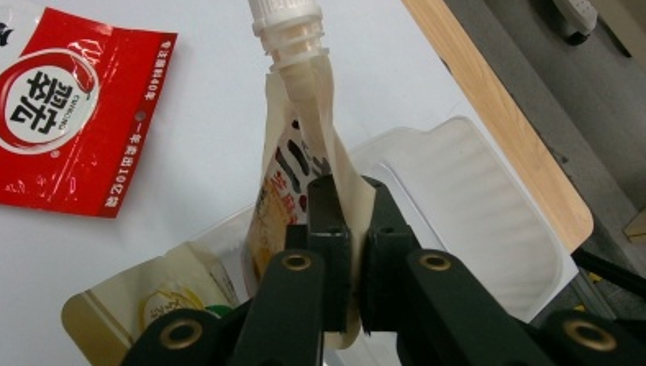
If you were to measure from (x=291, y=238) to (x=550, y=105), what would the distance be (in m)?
1.609

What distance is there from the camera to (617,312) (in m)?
1.177

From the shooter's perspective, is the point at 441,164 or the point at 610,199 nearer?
the point at 441,164

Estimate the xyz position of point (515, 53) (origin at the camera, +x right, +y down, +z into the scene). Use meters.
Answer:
(0.768, -0.517, 1.433)

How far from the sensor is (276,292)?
0.204 ft

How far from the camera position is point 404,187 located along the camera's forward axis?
32.2 cm

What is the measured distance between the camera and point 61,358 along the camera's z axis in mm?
205

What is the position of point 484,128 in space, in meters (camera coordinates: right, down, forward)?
(0.172, -0.058, 0.384)

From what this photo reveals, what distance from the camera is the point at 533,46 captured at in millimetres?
1482

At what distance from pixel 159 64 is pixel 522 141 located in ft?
1.285

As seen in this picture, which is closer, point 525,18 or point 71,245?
point 71,245

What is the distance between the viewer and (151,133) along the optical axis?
265mm

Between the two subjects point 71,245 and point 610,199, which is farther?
point 610,199

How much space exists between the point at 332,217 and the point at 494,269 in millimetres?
252

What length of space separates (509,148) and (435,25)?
6.79 inches

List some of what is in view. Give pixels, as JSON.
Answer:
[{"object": "pouch", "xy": [300, 168]}]

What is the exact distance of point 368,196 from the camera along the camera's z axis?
0.294 ft

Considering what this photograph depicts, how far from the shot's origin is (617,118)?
1502 millimetres
